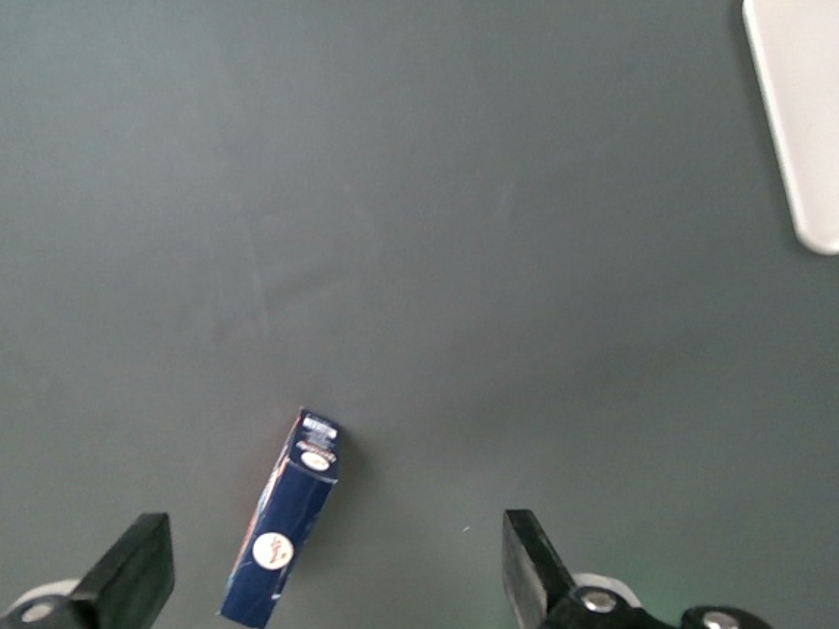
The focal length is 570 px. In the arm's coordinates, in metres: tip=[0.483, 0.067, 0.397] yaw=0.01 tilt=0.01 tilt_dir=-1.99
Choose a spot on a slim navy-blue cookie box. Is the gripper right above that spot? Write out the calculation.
Slim navy-blue cookie box: pixel (285, 519)
Spot straight below the gripper: (361, 310)
Gap right in the picture ≈ -0.058 m
Gap up in the picture ≈ -0.145 m
Picture right, in the arm's axes = (cos(yaw), sin(yaw)) = (cos(0.01), sin(0.01)) = (1.000, 0.010)
Picture up, in the arm's axes = (-sin(yaw), cos(yaw)) = (-0.010, 1.000)
Move = gap right × picture right + gap up × picture up = -0.058 × (1.000, 0.010) + (-0.145) × (-0.010, 1.000) = (-0.057, -0.146) m
Target = tip + move = (0.483, 0.067) + (-0.057, -0.146) = (0.426, -0.079) m
Distance to move = √((-0.057)² + (-0.146)²) = 0.157 m
Lined up (within 0.02 m)? 0.157 ≥ 0.02, so no
